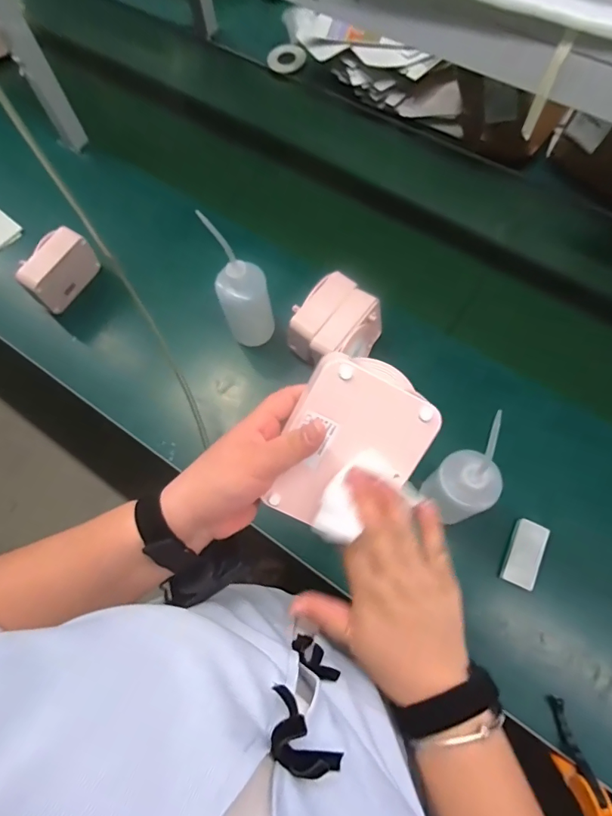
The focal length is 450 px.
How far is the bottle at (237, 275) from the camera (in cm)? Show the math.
Endpoints: (208, 219), (241, 345)
True span ≈ 19.8 cm
Span in pixels = sqrt((241 - 208)^2 + (345 - 219)^2) = 130 px
Depth = focal length * true span / span in pixels = 450 * 19.8 / 130 = 68.5 cm
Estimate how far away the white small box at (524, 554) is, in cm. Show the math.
Endpoints: (534, 522), (515, 585)
True span ≈ 9.3 cm
Span in pixels = sqrt((534 - 515)^2 + (585 - 522)^2) = 66 px
Depth = focal length * true span / span in pixels = 450 * 9.3 / 66 = 63.4 cm
